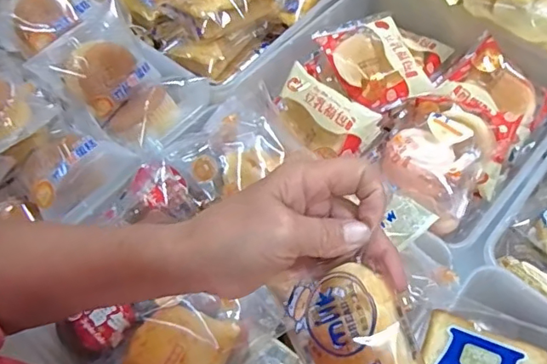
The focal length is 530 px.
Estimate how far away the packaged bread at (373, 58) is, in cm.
56.0
